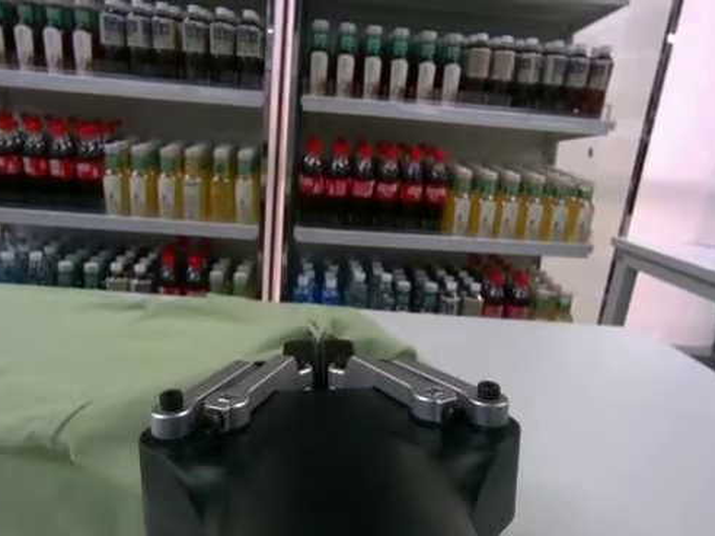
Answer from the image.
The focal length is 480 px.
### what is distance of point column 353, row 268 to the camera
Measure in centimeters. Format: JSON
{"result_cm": 147.8}

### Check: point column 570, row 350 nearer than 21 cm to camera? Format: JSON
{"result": false}

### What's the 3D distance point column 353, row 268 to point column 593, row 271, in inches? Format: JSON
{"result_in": 29.9}

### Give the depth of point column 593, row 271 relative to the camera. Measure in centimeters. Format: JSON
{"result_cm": 155.6}

